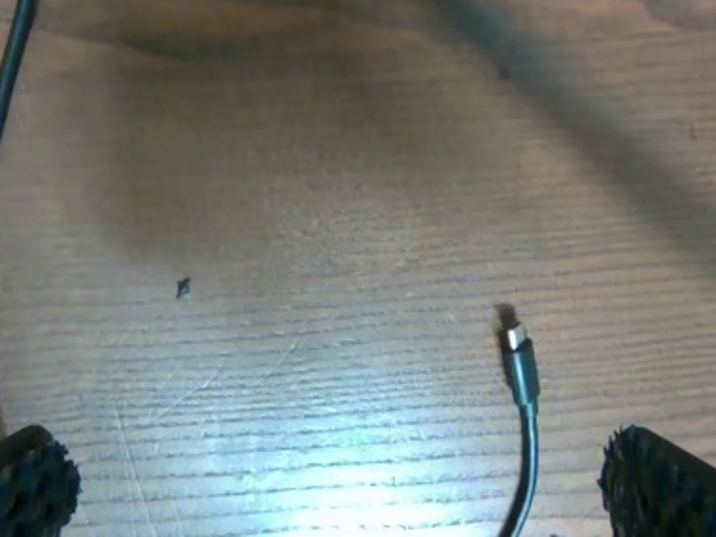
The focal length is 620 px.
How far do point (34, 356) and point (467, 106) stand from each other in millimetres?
164

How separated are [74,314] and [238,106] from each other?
0.280 feet

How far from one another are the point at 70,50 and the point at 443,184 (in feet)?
0.416

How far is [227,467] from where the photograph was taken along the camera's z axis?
0.679 ft

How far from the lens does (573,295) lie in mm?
219

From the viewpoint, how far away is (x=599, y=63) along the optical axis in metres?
0.212

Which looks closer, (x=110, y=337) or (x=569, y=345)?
(x=110, y=337)

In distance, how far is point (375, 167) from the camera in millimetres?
204

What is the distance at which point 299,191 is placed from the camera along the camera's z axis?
0.201m

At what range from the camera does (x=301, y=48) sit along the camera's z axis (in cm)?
19.7

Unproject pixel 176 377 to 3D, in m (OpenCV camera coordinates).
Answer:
(-0.060, 0.036, 0.201)

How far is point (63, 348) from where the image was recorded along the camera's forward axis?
0.195 m

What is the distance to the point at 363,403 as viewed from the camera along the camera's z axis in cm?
21.2

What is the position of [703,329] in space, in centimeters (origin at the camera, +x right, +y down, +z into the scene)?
(12.6, 2.2, 22.8)

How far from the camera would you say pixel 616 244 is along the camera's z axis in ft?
0.720

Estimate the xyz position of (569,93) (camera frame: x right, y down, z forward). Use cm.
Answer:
(7.3, -6.0, 21.1)

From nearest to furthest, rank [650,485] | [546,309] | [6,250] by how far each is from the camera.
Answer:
[650,485] → [6,250] → [546,309]

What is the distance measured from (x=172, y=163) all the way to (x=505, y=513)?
0.550 ft

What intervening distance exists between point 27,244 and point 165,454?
8.1 cm

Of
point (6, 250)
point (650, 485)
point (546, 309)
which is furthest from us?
point (546, 309)

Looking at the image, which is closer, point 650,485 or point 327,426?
point 650,485

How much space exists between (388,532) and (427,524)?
0.56 inches
